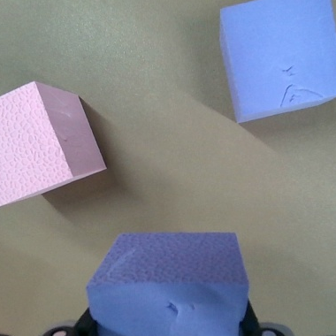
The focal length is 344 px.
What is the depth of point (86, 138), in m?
0.249
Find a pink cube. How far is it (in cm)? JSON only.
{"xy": [23, 143], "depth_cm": 20.4}
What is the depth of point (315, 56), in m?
0.187
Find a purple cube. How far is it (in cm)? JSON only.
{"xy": [170, 307], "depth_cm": 12.6}
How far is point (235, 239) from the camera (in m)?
0.161
